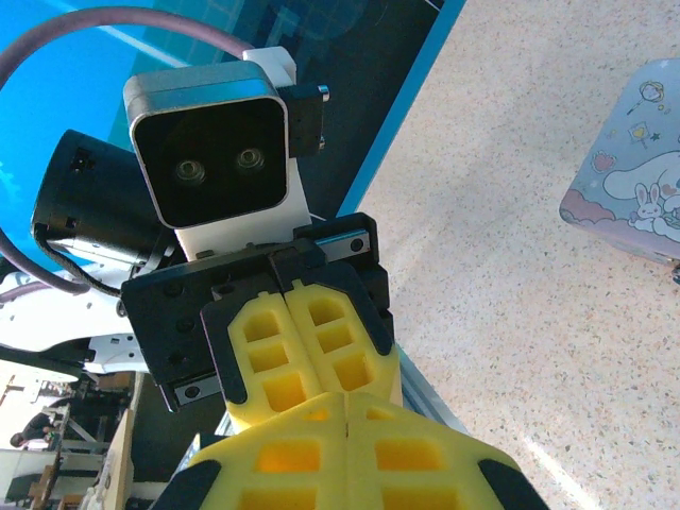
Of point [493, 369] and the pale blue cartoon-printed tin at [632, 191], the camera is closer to the pale blue cartoon-printed tin at [632, 191].
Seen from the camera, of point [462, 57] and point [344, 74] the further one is point [344, 74].
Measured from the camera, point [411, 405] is 49.6 cm away.
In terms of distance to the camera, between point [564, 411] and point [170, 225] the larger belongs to point [564, 411].
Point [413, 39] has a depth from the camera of 74.3 cm.
